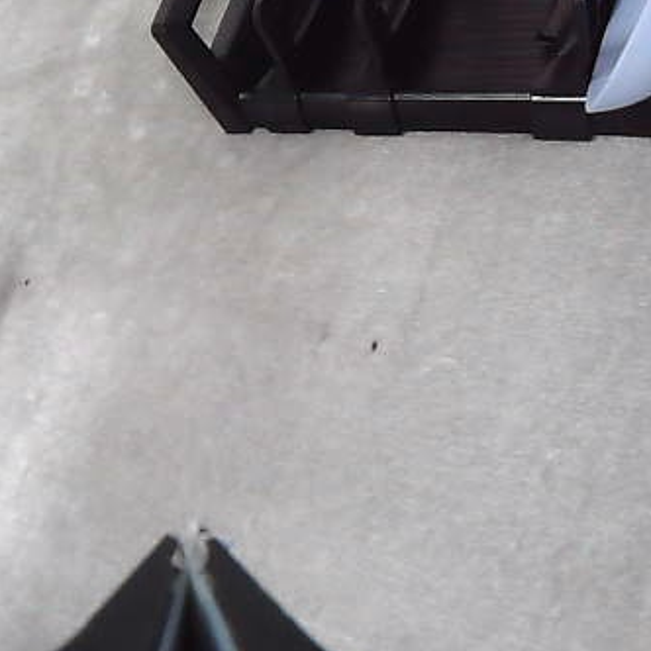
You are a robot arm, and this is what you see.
Input: What lateral offset do the fingertips have to make up to be aligned with the rack at pixel 440,34 (cm)?
Output: right 11.5 cm
Input: What is the up/down distance the TCP must travel in the tool frame to align with the rack at pixel 440,34 (cm)?
Output: up 7.5 cm
Input: How far is the rack at pixel 440,34 in front of your fingers, counting only the gripper's forward direction (cm)?
Output: about 33.8 cm
